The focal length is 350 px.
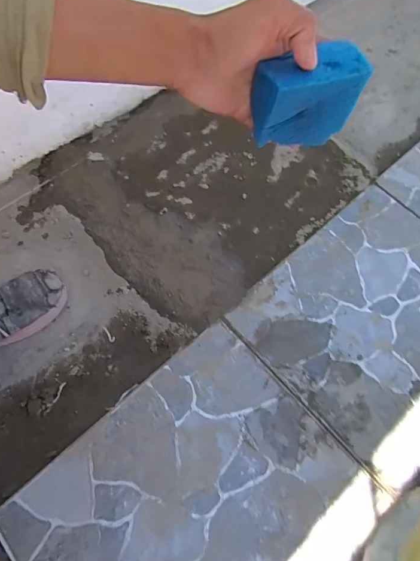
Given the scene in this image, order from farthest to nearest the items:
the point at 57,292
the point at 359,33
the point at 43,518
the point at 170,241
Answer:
the point at 359,33 → the point at 170,241 → the point at 57,292 → the point at 43,518

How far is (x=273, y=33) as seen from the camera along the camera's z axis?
268 millimetres

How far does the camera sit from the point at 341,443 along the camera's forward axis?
49.1cm

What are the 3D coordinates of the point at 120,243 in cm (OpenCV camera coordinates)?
(-15.6, -6.4, 61.6)

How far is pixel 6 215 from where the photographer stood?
25.61 inches

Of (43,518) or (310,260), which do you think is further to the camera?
(310,260)

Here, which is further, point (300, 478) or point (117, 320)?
point (117, 320)

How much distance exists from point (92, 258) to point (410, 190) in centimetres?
60.9

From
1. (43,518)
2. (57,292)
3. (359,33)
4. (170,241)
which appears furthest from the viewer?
(359,33)

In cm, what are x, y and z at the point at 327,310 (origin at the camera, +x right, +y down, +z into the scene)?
(19.2, 5.0, 57.1)

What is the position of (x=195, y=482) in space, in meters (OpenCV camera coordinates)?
(-0.019, 0.272, 0.468)

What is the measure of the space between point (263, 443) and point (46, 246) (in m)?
0.496

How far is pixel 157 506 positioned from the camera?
454 millimetres

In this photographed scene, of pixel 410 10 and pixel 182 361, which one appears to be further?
pixel 410 10

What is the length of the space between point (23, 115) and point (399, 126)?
2.510 ft

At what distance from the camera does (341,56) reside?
30.0 cm

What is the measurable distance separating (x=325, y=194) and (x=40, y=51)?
529 mm

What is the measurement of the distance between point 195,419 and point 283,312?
0.214 metres

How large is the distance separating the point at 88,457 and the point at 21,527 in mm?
107

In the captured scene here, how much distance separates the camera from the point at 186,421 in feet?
1.628

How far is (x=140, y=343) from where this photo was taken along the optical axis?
558 millimetres

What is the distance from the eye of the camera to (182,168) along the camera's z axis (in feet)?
2.261

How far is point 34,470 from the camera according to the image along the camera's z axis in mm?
470
